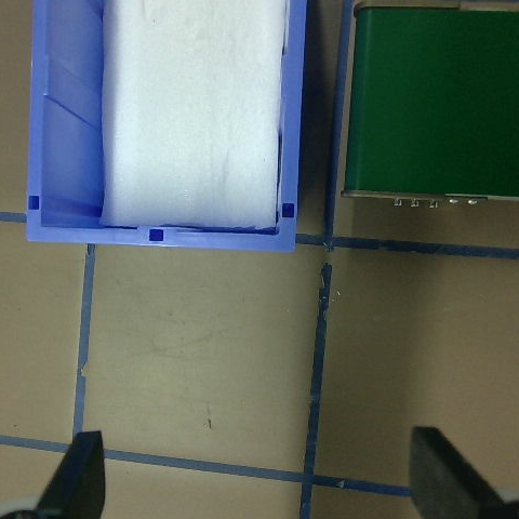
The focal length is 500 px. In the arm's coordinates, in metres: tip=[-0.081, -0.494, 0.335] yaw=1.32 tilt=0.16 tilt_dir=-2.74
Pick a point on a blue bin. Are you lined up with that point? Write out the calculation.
Blue bin: pixel (65, 148)
Going straight down, the gripper lands at: (263, 322)
Offset right in the picture ≈ -0.157 m
Offset up in the picture ≈ 0.157 m
Picture right, in the arm's axes = (cos(yaw), sin(yaw)) = (cos(1.32), sin(1.32)) = (0.248, 0.969)
Picture up, in the arm's axes = (-sin(yaw), cos(yaw)) = (-0.969, 0.248)
Move = offset right · picture right + offset up · picture up = -0.157 · (0.248, 0.969) + 0.157 · (-0.969, 0.248) = (-0.191, -0.113) m
New position = tip + move = (-0.081, -0.494) + (-0.191, -0.113) = (-0.272, -0.607) m
Distance to move = √((-0.191)² + (-0.113)²) = 0.222 m
Lined up (within 0.02 m)? 0.222 ≥ 0.02, so no
